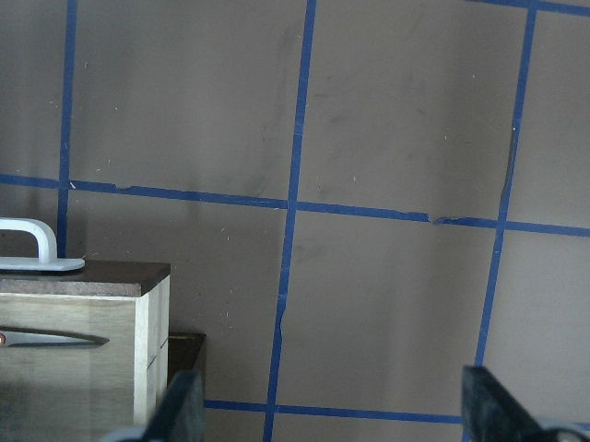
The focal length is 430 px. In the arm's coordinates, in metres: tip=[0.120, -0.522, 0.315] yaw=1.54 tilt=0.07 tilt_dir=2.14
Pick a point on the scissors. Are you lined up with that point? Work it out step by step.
Scissors: at (13, 336)
Going straight down, the gripper lands at: (294, 256)
Error right in the picture ≈ -0.235 m
Error up in the picture ≈ -0.040 m
Picture right, in the arm's axes = (cos(yaw), sin(yaw)) = (cos(1.54), sin(1.54)) = (0.031, 1.000)
Picture up, in the arm's axes = (-sin(yaw), cos(yaw)) = (-1.000, 0.031)
Move = error right · picture right + error up · picture up = -0.235 · (0.031, 1.000) + (-0.040) · (-1.000, 0.031) = (0.033, -0.236) m
New position = tip + move = (0.120, -0.522) + (0.033, -0.236) = (0.153, -0.758) m
Distance to move = √(0.033² + (-0.236)²) = 0.238 m
Lined up (within 0.02 m)? 0.238 ≥ 0.02, so no
